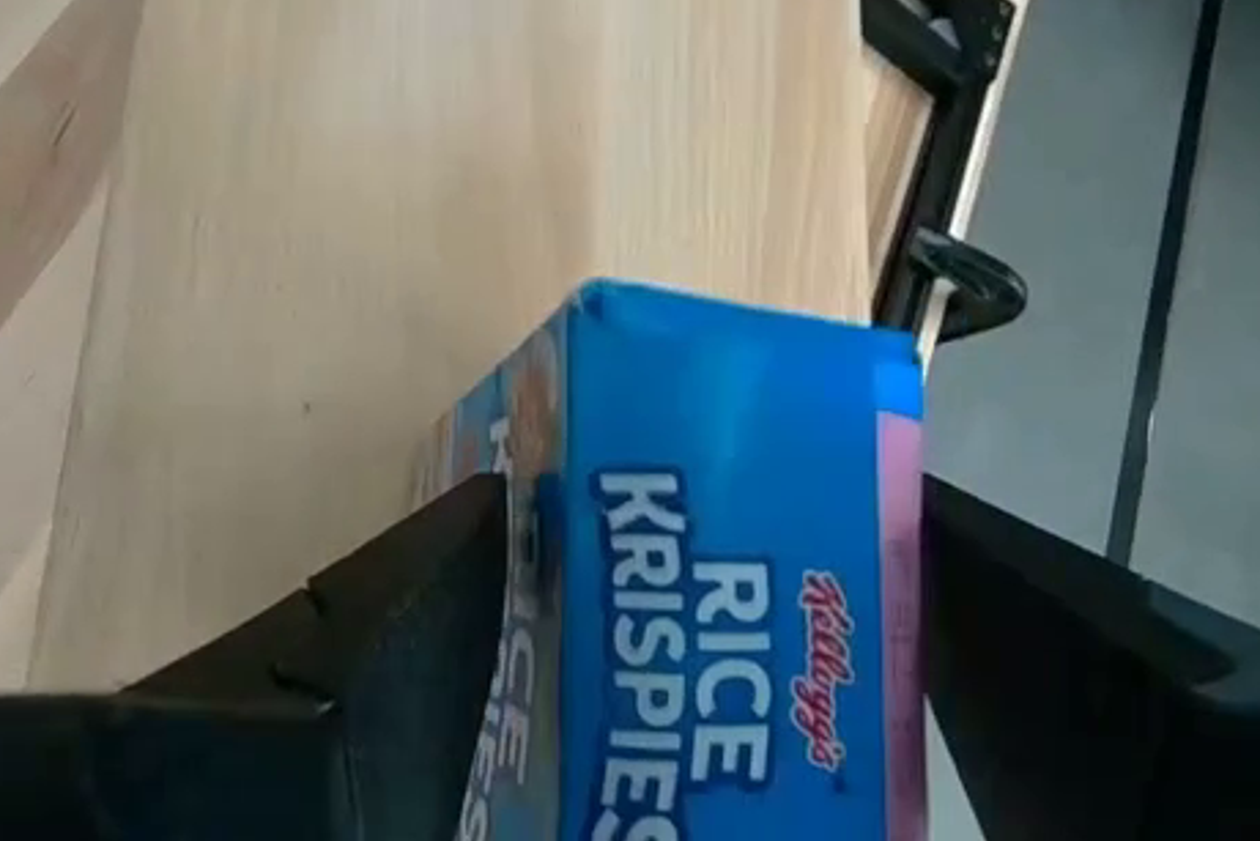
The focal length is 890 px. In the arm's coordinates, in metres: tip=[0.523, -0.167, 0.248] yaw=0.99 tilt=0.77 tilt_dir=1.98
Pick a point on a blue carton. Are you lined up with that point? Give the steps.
Blue carton: at (743, 543)
Going straight down, the gripper lands at: (708, 507)
Gap right in the image ≈ -0.011 m (measured in the arm's xy plane; from this camera angle, the point appears right of the landing spot)
Gap up in the image ≈ -0.006 m
Image right, in the arm's axes = (cos(yaw), sin(yaw)) = (cos(0.99), sin(0.99)) = (0.549, 0.836)
Image up, in the arm's axes = (-sin(yaw), cos(yaw)) = (-0.836, 0.549)
Move = gap right * image right + gap up * image up = -0.011 * (0.549, 0.836) + (-0.006) * (-0.836, 0.549) = (-0.001, -0.012) m
Goal = tip + move = (0.523, -0.167) + (-0.001, -0.012) = (0.522, -0.179) m
Distance to move = sqrt((-0.001)^2 + (-0.012)^2) = 0.012 m
Lined up (within 0.02 m)? 0.012 < 0.02, so yes
